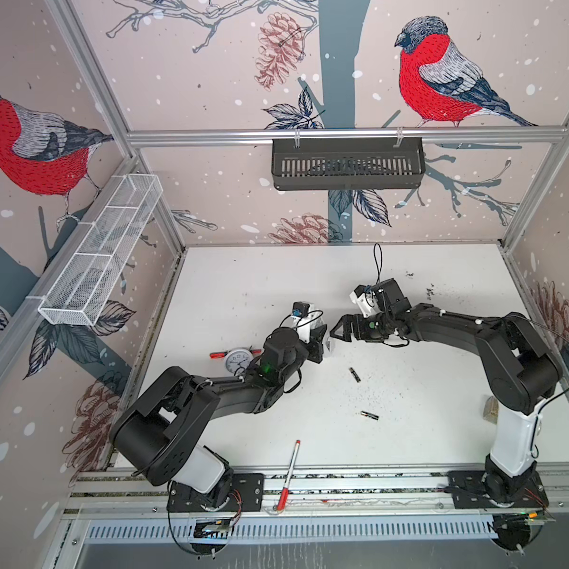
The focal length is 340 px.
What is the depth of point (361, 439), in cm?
82.9
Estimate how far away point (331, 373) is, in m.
0.923
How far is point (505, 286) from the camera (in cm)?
113.2
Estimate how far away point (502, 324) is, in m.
0.562
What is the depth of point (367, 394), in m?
0.895
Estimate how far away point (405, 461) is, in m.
0.787
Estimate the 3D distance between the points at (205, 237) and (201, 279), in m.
0.196
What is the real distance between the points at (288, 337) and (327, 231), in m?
0.639
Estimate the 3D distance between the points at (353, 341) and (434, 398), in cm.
25.9
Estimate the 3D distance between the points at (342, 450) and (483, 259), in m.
0.798
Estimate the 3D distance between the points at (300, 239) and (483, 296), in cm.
65.7
